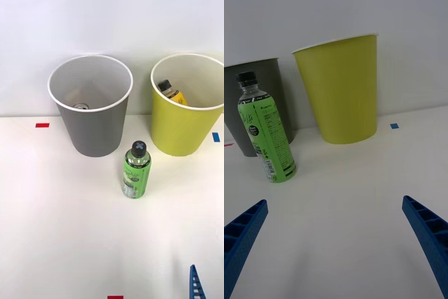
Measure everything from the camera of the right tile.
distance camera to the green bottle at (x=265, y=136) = 32 cm
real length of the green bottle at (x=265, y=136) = 21 cm
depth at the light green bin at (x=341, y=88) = 40 cm
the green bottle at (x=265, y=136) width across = 6 cm
